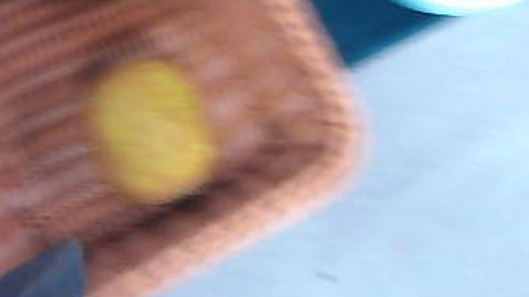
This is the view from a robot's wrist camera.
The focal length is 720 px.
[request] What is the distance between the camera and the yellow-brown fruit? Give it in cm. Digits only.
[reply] 33.9
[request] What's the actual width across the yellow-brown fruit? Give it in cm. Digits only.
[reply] 5.2
